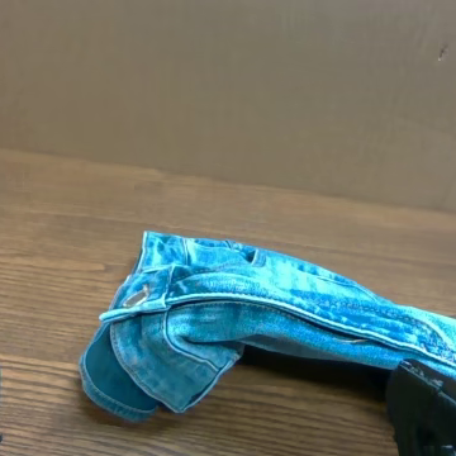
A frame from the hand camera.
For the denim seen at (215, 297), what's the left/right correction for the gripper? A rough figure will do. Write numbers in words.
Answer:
One centimetre right
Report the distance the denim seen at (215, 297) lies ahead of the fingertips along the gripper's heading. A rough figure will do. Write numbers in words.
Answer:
Twelve centimetres
